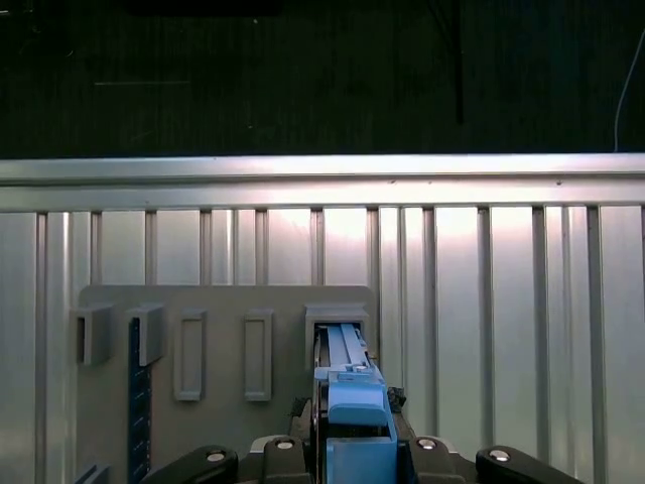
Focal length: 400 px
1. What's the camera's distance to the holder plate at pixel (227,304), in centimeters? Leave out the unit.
27.4
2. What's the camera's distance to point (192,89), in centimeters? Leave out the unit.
107.3
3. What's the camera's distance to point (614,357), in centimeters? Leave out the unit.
28.3
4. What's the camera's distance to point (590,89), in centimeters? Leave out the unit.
111.1
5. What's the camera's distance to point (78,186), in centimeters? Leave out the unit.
28.4
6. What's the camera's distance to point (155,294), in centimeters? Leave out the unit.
27.5
